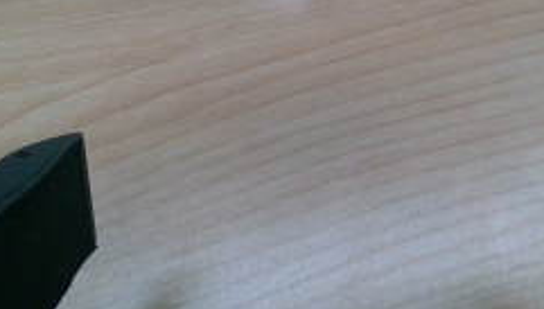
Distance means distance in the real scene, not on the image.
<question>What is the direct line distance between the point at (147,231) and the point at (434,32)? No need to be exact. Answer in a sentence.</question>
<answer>The distance separating the point at (147,231) and the point at (434,32) is roughly 10 centimetres.</answer>
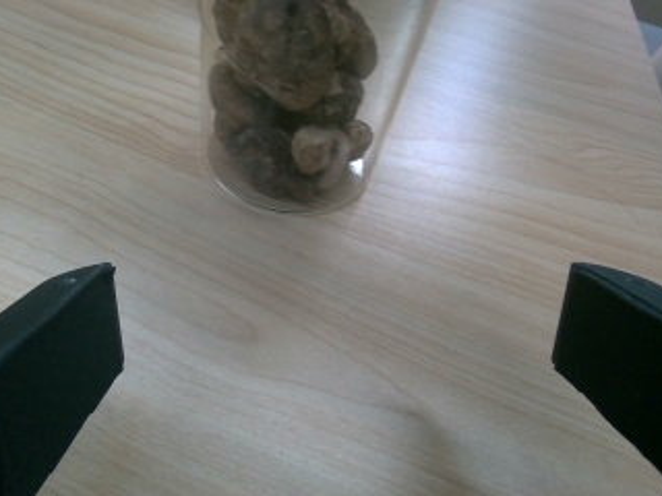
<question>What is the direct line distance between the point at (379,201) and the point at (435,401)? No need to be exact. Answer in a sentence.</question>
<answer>The distance separating the point at (379,201) and the point at (435,401) is roughly 7 centimetres.</answer>
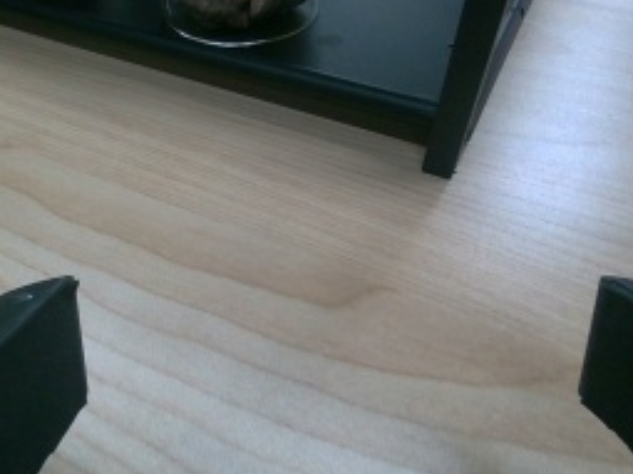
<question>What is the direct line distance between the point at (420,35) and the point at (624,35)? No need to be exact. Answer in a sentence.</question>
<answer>The distance separating the point at (420,35) and the point at (624,35) is roughly 10 centimetres.</answer>
